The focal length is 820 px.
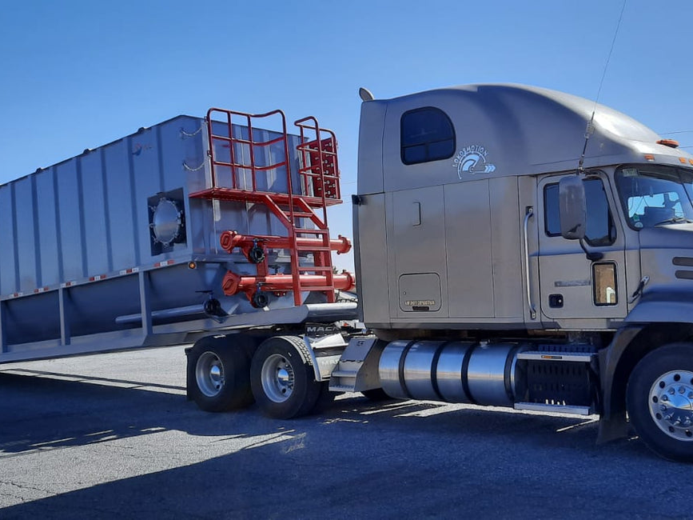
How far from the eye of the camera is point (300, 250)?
435 inches

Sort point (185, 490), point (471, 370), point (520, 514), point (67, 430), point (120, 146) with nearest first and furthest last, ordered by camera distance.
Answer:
point (520, 514), point (185, 490), point (471, 370), point (67, 430), point (120, 146)

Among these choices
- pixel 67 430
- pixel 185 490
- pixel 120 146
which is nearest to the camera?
pixel 185 490

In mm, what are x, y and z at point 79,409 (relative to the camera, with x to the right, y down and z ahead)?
(-3743, 2096, 11750)

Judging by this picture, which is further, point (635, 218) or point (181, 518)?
point (635, 218)

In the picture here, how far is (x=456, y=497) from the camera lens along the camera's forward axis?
19.0 ft

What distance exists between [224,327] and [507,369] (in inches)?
165

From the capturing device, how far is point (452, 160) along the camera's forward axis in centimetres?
842

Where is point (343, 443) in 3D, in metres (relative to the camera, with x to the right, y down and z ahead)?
(-0.03, 1.78, 7.98)

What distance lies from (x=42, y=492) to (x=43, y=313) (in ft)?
25.3

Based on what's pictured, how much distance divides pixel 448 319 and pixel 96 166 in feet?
21.6

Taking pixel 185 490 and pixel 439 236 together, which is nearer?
pixel 185 490

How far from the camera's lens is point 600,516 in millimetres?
5138

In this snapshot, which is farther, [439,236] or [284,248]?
[284,248]

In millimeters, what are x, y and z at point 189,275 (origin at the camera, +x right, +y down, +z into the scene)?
(-2047, 204, 10887)

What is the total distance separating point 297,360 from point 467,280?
2.38 meters

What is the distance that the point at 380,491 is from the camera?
19.8 ft

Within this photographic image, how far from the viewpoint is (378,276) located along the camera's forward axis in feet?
29.5

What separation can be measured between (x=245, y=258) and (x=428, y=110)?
3.78m

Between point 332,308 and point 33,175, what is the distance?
6.58 m

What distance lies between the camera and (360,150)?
919 cm

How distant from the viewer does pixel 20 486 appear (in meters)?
6.84

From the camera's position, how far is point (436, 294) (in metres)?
8.52
